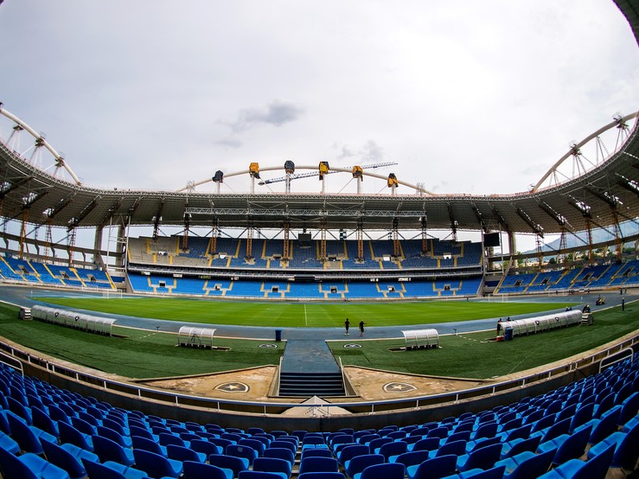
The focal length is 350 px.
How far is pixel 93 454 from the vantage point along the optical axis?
462 cm

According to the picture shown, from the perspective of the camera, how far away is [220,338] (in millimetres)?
23478

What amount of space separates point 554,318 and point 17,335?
3446 centimetres

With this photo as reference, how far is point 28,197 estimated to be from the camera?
197ft

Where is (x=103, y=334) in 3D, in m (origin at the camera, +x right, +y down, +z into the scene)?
(-13.96, 6.10, 22.48)

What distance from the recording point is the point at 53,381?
1138 cm

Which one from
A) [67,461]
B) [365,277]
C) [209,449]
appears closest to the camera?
[67,461]

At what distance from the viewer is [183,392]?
39.5 feet

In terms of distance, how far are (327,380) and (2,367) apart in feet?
36.2

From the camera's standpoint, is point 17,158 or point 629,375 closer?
point 629,375

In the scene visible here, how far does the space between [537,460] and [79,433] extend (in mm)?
5895

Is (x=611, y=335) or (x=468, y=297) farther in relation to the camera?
(x=468, y=297)

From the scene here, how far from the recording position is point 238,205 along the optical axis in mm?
71760

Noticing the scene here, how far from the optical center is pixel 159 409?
9746 millimetres

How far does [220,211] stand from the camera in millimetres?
68794

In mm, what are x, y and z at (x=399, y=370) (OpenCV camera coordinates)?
(3725, 6045, 16039)

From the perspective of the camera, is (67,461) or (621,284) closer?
(67,461)

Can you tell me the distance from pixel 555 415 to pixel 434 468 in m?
3.40

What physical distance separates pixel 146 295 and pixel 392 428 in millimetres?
65471

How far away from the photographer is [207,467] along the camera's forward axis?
3.95 metres

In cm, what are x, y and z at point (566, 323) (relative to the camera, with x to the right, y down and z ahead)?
(1801, 612, 2514)

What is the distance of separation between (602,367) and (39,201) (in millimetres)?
78258

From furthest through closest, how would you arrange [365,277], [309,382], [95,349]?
[365,277], [95,349], [309,382]
